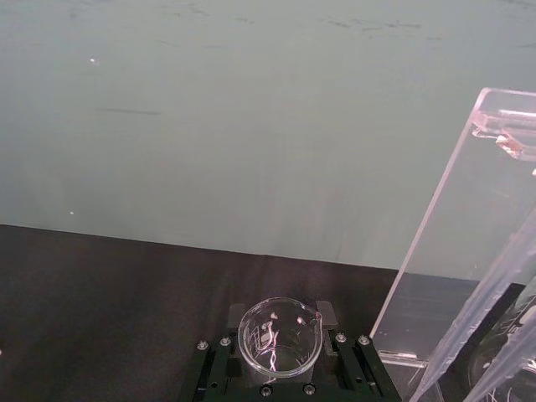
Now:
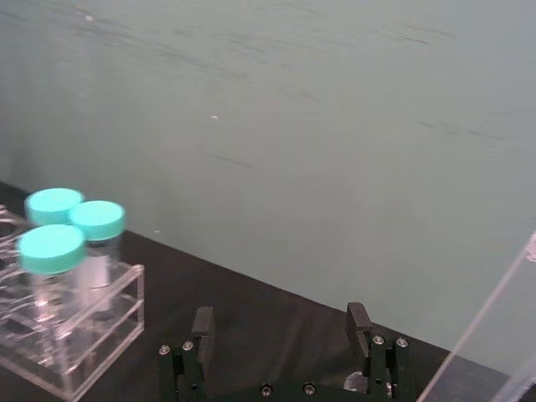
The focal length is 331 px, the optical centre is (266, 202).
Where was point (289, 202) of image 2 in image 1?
[210, 146]
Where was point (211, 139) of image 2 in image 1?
[100, 90]
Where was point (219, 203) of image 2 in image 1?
[133, 164]
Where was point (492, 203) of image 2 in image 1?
[418, 101]
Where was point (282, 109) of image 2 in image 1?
[173, 35]
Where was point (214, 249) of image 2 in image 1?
[144, 216]
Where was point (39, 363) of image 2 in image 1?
out of view
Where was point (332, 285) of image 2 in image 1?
[277, 224]
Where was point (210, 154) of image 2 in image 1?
[105, 109]
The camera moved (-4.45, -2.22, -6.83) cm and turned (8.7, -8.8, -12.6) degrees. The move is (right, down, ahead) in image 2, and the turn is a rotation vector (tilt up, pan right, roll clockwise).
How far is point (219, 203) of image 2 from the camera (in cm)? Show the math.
In image 1: (133, 164)
Lens distortion: small
Without the rotation = (133, 164) rotated by (-8.7, 8.8, 12.6) degrees = (195, 194)
Disparity in x = 195 − 219 = -24 px
Pixels from centre = 195 − 266 = -71 px
Depth = (focal length × move right − pixels from centre × move ahead) / disparity = (331 × (-4.45) − (-71) × (-6.83)) / (-24) = (-1472.95 − 484.93) / (-24) = -1957.88 / (-24) = 81.6 cm
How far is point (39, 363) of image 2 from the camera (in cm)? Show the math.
In image 1: out of view, so can't triangulate
Depth by eye ≈ 24.6 cm
